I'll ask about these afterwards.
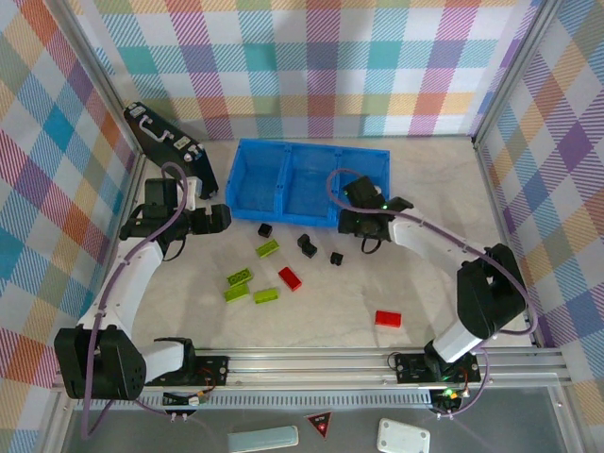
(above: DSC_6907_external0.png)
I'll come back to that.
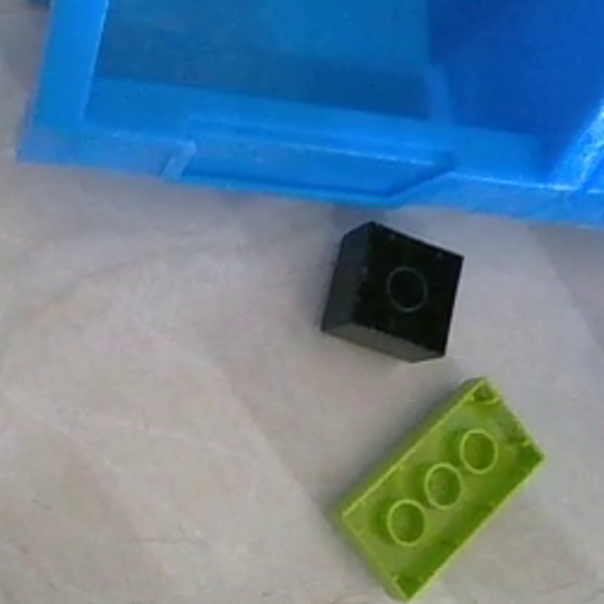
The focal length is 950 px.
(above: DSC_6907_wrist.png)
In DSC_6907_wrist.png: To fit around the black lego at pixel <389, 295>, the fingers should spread 3.6 cm.
